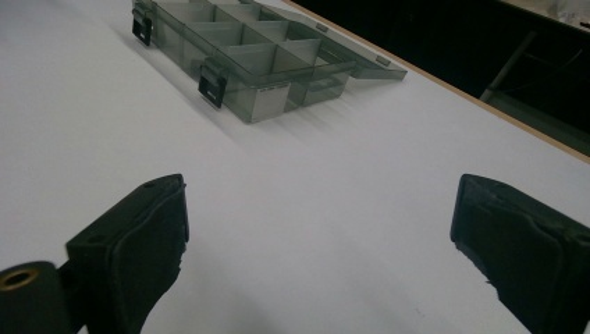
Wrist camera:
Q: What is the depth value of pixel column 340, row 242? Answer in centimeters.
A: 17.6 centimeters
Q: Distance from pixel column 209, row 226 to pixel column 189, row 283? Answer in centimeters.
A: 3.2 centimeters
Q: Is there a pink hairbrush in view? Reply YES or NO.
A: NO
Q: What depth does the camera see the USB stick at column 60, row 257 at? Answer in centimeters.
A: USB stick not found
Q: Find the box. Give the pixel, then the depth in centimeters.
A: column 258, row 63, 26.6 centimeters
